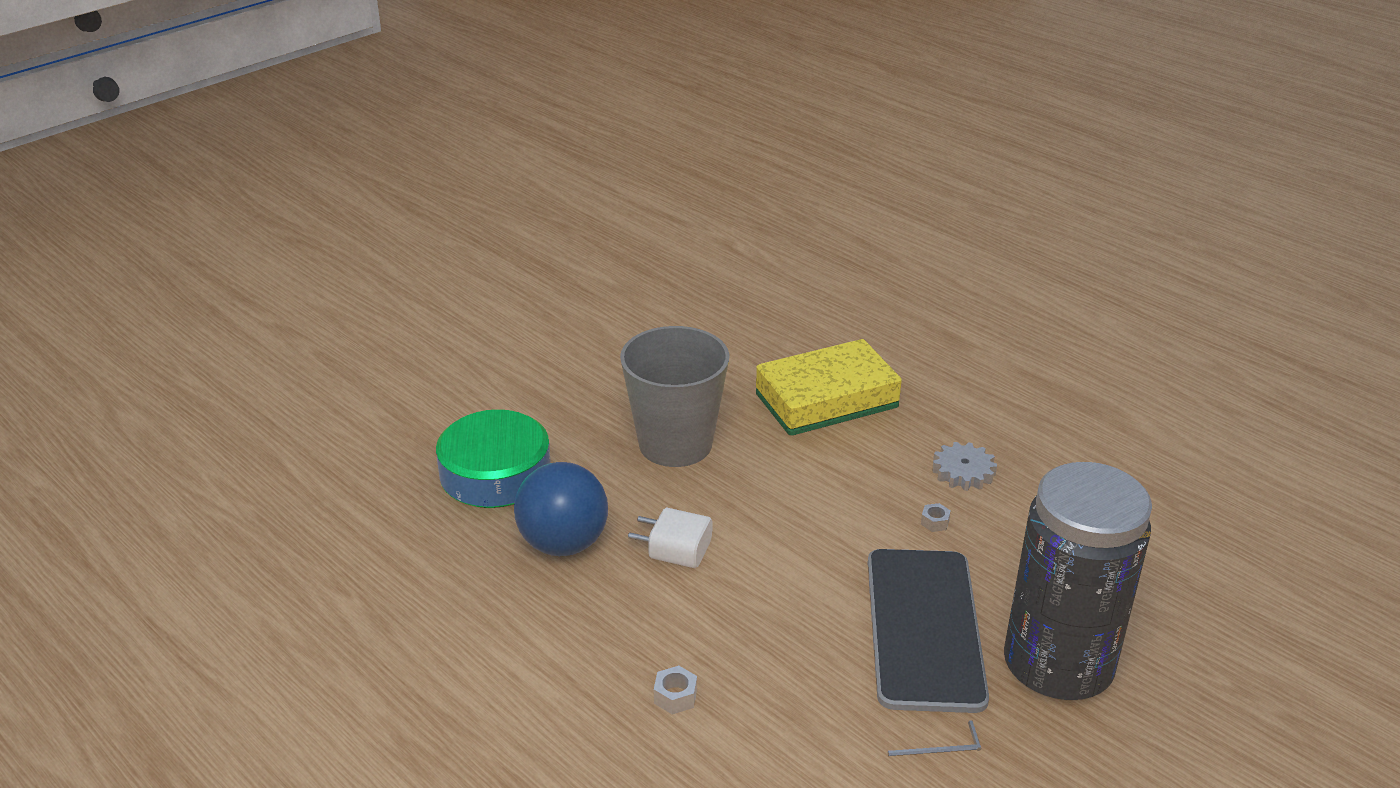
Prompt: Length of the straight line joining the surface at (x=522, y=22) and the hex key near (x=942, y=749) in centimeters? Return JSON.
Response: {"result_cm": 127.3}

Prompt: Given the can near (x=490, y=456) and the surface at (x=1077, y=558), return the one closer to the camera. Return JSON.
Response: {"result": "surface at (x=1077, y=558)"}

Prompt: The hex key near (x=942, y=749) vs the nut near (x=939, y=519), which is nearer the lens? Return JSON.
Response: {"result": "hex key"}

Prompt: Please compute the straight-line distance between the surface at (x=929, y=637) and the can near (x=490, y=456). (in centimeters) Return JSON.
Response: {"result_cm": 34.8}

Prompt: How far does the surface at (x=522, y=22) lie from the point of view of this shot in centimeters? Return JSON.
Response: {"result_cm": 185.1}

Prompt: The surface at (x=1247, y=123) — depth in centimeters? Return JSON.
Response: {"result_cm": 160.5}

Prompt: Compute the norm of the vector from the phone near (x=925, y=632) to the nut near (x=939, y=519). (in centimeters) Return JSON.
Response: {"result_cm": 11.5}

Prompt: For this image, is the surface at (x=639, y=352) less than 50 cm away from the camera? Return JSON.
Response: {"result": false}

